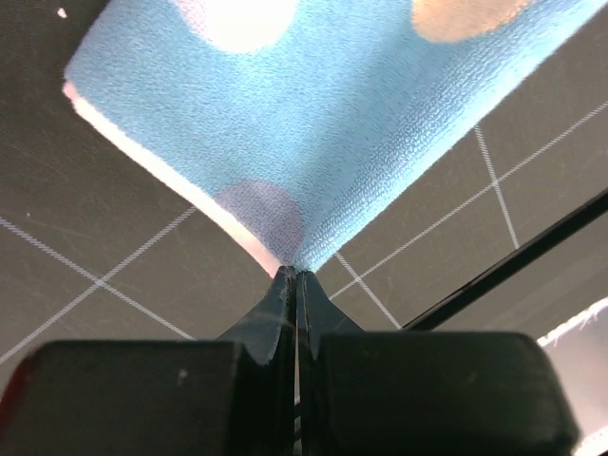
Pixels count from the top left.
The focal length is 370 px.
1. closer to camera: the spot at pixel (228, 88) or the spot at pixel (345, 325)? Answer in JSON.
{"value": "spot at pixel (345, 325)"}
2. closer to camera: the spot at pixel (96, 161) or the spot at pixel (527, 135)? Answer in JSON.
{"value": "spot at pixel (96, 161)"}
3. Give me the range from the camera to the spot at pixel (478, 48). Answer in millimeters. Answer in JSON.
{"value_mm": 135}
4. Looking at this photo, what's the depth of the spot at pixel (314, 28), in millimeters? Answer in JSON.
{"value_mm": 146}
5. Where along the depth axis is the spot at pixel (34, 115), counting from the camera, in millimeters? Answer in JSON.
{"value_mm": 145}
